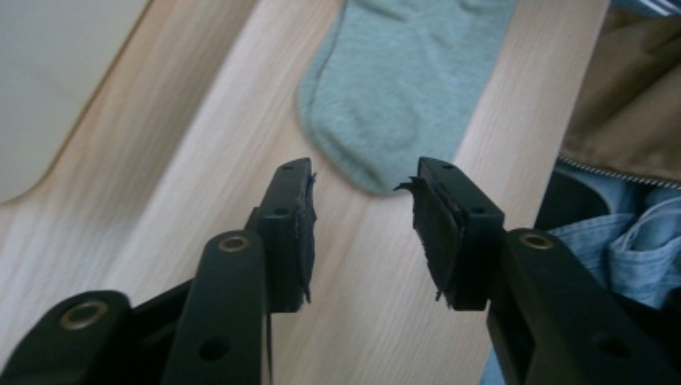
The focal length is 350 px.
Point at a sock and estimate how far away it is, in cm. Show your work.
Position in the image: (394, 84)
Endpoints: (322, 42), (473, 110)
Span in pixels = √((473 − 322)² + (110 − 42)²) = 166 px
Physical span ≈ 8.3 cm
Distance = focal length × physical span ÷ span in pixels = 350 × 8.3 ÷ 166 = 17.5 cm
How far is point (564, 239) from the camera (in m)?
0.23
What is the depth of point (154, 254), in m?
0.15
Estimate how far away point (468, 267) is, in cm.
8.1
